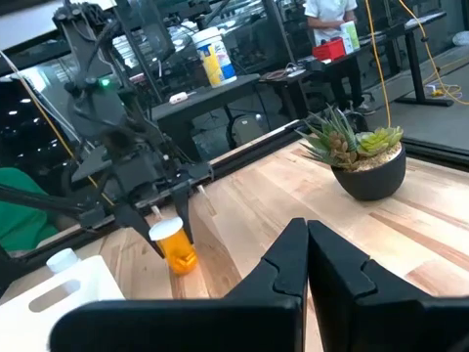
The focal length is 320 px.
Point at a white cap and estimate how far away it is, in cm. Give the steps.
Location: (164, 229)
Edge pixels: (149, 236), (182, 220)
Size in the image = sqrt((182 - 149)^2 + (236 - 220)^2) = 37 px
Actual size: about 4.6 cm
Depth = focal length * actual size / size in the image = 320 * 4.6 / 37 = 39.8 cm
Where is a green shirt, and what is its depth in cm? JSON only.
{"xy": [17, 224], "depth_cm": 124.2}
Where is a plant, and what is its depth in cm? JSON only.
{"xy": [338, 148], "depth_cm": 41.3}
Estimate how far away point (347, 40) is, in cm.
249.7
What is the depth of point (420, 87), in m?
3.20
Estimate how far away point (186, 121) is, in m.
1.22
